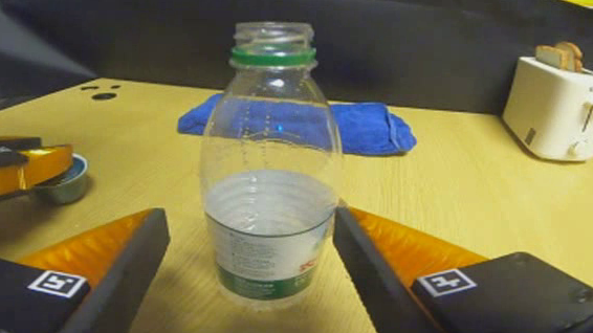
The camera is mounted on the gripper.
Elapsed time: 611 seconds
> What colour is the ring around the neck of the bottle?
The ring around the bottle's neck is green.
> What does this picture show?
It shows an open plastic bottle on a wooden table between two orange and black gripper fingers, with a blue cloth and a toaster behind.
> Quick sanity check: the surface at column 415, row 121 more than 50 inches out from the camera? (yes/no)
No.
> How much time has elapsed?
611 seconds
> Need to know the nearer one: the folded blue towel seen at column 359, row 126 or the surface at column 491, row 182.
The surface at column 491, row 182 is the nearer one.
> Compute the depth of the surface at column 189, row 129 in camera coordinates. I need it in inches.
That's 20.4 inches.
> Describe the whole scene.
A clear plastic bottle without a cap stands on a light wooden table between the jaws of a gripper. A blue cloth lies behind it, and a pale toaster holding bread is on the right. On the left there is a small metallic-looking container beside another orange and black part.
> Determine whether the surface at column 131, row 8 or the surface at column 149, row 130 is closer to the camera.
The surface at column 149, row 130, by the look of it.
